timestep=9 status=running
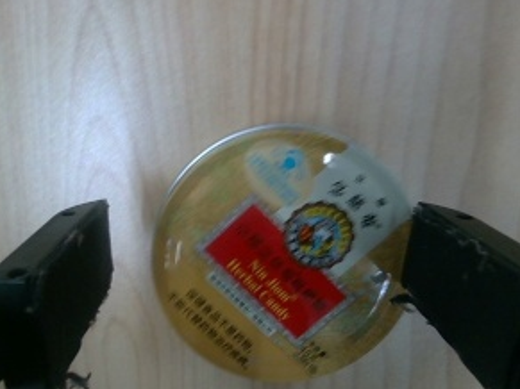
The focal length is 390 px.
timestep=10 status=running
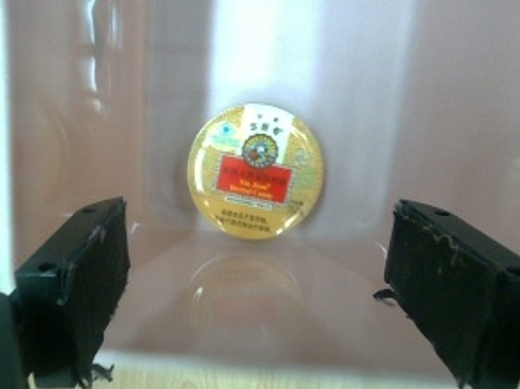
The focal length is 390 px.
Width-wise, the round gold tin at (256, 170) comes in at 7.0 cm.
